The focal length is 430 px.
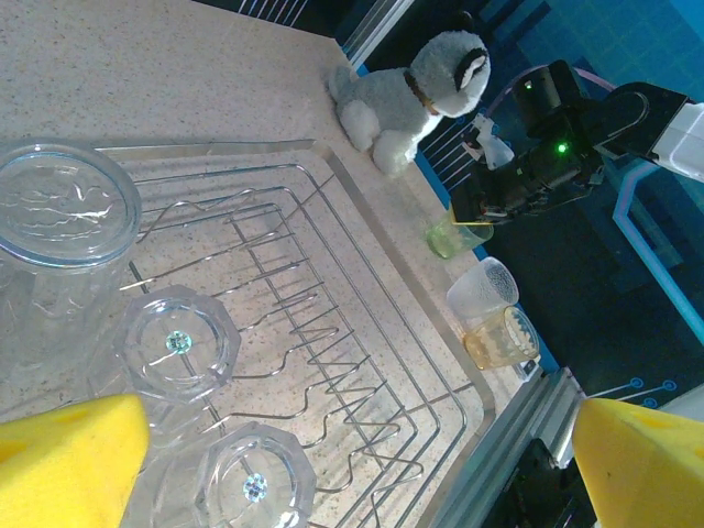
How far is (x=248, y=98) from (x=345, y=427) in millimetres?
426

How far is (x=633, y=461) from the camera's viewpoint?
74 millimetres

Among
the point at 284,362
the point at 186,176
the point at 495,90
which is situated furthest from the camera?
the point at 495,90

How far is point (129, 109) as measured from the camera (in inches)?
17.01

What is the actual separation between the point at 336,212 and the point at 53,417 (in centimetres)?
46.8

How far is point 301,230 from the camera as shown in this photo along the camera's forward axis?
19.84 inches

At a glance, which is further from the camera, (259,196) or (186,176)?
(259,196)

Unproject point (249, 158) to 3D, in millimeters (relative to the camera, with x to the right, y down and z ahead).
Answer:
(-122, -124, 507)

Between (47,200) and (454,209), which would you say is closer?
(47,200)

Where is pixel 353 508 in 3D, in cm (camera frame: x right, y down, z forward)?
(0.1, 21.2, 36.7)

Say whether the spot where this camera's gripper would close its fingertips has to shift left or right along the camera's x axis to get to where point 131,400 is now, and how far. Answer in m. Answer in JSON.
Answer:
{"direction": "left", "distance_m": 0.047}

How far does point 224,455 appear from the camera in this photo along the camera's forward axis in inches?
8.53

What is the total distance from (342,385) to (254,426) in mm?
208

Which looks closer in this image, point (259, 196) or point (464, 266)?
point (259, 196)

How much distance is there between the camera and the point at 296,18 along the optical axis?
2.389ft

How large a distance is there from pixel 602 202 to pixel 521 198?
0.262m

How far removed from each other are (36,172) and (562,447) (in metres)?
0.704

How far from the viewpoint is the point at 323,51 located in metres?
0.773

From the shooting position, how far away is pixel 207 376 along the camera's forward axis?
0.229 meters

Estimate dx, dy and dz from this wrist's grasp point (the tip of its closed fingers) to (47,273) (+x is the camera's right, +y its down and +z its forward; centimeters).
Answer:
(-12.1, -3.0, 7.4)

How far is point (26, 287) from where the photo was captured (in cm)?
17.9

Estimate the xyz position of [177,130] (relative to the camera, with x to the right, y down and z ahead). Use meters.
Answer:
(-0.188, -0.143, 0.459)

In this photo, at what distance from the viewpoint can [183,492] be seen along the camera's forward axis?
229 millimetres

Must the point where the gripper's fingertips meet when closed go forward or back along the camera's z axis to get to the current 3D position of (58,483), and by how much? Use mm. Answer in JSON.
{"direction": "back", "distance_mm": 25}

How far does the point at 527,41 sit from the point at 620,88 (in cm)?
33.4

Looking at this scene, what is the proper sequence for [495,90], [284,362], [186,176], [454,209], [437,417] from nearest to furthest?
[284,362], [186,176], [437,417], [454,209], [495,90]

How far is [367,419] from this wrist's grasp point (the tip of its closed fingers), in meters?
0.357
